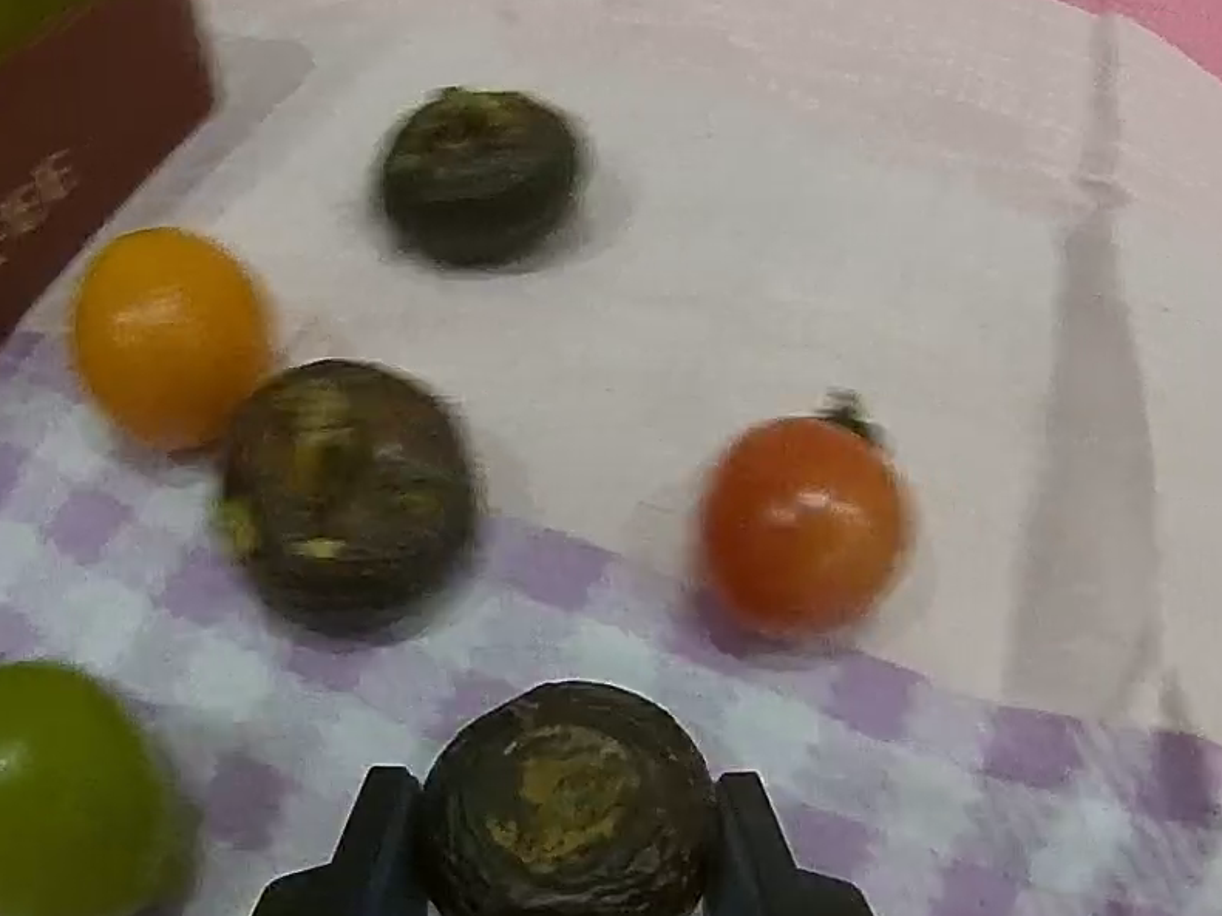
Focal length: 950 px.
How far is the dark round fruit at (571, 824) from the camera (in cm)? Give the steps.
Actual size ≈ 3.5 cm
Endpoints: (419, 824), (714, 824)
Apparent size = 714 - 419 = 295 px
Distance from the camera = focal length * actual size / apparent size = 950 * 3.5 / 295 = 11.3 cm
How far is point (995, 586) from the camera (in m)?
0.14
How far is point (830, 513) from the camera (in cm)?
12.3
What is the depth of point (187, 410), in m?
0.14
